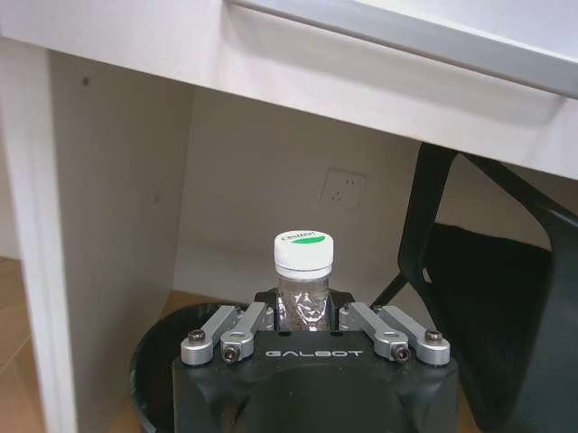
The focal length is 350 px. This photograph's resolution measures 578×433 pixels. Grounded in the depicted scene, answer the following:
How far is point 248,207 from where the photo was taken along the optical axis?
78.5cm

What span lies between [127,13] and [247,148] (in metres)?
0.513

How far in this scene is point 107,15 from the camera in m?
0.214

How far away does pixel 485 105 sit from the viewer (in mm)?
250

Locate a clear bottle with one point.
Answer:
(303, 270)

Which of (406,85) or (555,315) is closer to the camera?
(406,85)

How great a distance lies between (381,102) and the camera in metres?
0.248

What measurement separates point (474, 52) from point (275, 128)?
51.6cm

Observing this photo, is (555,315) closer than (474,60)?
No

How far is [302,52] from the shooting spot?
232 mm

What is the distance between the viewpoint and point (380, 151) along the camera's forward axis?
73.3cm

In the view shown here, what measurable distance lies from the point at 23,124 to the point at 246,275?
0.655 m

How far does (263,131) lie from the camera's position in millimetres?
710

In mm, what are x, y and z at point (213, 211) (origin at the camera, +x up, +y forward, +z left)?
(17, 790, 160)

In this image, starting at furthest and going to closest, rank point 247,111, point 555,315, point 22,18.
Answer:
point 247,111, point 555,315, point 22,18

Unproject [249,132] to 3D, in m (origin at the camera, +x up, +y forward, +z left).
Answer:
(0.175, 0.711, 0.072)

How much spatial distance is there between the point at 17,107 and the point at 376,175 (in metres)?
0.631

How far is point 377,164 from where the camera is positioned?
0.744m
